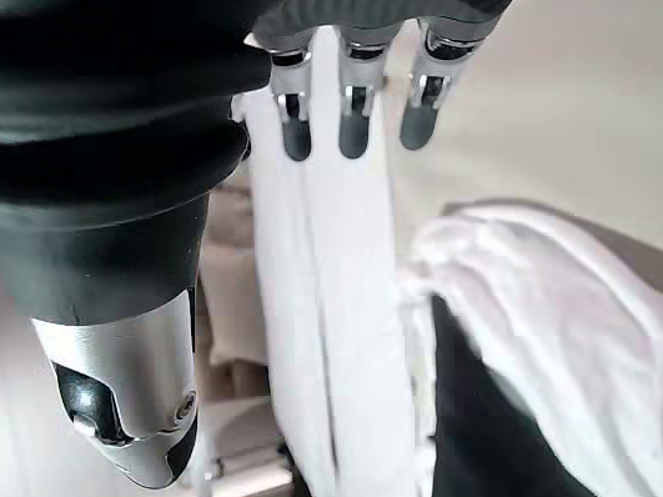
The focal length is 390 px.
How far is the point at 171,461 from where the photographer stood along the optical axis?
0.303 ft

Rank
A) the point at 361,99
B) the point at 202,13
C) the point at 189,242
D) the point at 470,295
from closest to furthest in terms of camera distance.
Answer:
the point at 202,13, the point at 189,242, the point at 361,99, the point at 470,295

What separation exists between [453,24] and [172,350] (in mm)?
103

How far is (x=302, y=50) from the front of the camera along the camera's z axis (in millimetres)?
128

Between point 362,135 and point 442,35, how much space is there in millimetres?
67

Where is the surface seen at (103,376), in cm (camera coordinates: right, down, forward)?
(-4.5, 2.5, 7.4)

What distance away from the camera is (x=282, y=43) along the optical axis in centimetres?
11.6

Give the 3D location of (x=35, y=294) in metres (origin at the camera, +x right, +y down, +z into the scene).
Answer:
(-0.052, 0.008, 0.065)

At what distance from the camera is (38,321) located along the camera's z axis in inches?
2.80

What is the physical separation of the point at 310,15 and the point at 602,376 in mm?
251

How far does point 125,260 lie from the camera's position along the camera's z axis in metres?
0.06

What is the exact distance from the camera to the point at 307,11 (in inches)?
3.96

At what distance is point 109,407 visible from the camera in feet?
0.26

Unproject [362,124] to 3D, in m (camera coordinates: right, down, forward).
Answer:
(0.013, -0.053, 0.172)

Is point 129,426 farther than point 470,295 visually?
No

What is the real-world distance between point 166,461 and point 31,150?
2.96 inches

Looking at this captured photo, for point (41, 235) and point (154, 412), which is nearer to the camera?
point (41, 235)

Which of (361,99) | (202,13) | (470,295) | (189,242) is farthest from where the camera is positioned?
(470,295)

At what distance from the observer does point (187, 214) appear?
6.9 cm

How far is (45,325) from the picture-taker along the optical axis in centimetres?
7.0

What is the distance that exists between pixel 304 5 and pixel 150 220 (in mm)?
68

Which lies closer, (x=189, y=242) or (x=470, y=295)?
(x=189, y=242)
